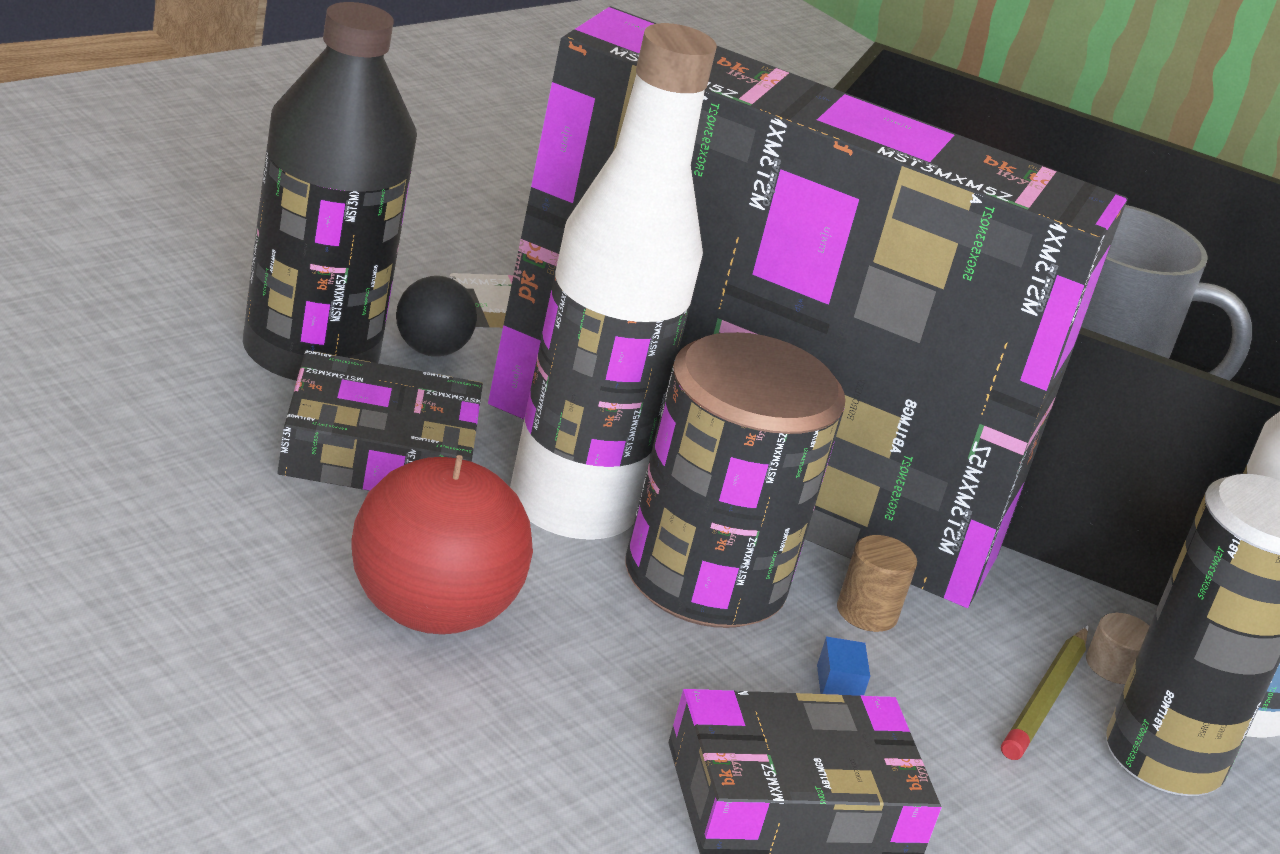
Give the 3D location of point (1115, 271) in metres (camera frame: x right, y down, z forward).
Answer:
(0.241, -0.079, 1.112)

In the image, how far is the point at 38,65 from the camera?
211.6 cm

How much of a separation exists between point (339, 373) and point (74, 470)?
0.129m

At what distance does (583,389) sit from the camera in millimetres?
944

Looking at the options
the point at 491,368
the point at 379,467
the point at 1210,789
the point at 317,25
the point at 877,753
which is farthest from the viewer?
the point at 317,25

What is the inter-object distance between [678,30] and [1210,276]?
45.1 cm

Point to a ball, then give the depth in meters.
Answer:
(436, 316), 1.064 meters

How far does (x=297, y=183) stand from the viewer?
99.3 cm

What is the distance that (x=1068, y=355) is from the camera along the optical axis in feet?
3.188

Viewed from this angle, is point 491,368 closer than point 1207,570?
No

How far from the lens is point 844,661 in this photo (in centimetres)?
92.3

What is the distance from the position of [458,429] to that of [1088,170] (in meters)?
0.428

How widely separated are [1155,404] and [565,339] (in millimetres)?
271

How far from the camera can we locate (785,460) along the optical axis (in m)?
0.902

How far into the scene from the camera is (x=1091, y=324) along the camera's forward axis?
113.0 cm

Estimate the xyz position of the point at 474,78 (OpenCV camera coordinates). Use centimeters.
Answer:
(-10.4, -21.9, 137.7)

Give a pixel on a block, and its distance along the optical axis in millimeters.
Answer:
[843, 667], 919 millimeters

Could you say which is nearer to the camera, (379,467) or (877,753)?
(877,753)

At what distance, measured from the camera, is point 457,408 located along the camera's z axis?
1.004 meters
